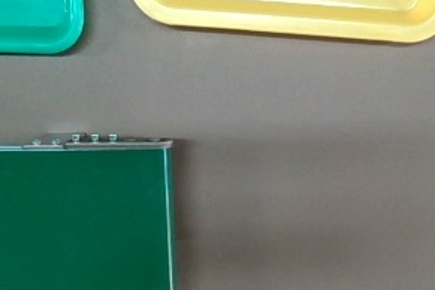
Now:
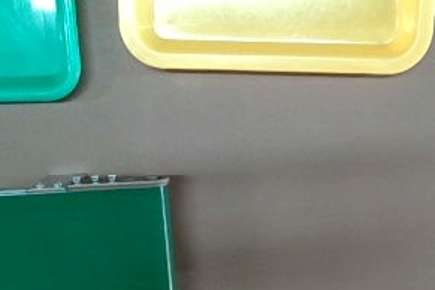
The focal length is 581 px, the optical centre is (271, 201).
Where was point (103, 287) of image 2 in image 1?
[100, 252]
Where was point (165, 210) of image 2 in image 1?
[167, 174]
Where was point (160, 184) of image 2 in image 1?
[163, 146]
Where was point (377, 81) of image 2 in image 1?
[395, 50]
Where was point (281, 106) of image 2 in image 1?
[293, 72]
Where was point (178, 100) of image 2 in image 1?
[185, 60]
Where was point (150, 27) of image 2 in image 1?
out of view
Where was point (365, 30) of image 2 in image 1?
out of view
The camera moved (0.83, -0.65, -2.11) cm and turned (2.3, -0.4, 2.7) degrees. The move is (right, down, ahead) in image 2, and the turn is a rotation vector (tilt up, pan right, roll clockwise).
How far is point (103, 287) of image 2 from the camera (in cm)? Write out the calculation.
Same point in image 1: (100, 252)
Lens distortion: small
Corrected for the turn = (100, 252) rotated by (-2.3, 0.4, -2.7) degrees = (107, 283)
Disparity in x = 107 - 103 = 4 px, too small to triangulate
Depth ≈ 49.1 cm
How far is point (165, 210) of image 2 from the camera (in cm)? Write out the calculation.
Same point in image 1: (167, 174)
Lens distortion: small
Corrected for the turn = (167, 174) rotated by (-2.3, 0.4, -2.7) degrees = (171, 202)
Disparity in y = 202 - 210 = -8 px, too small to triangulate
Depth ≈ 48.2 cm
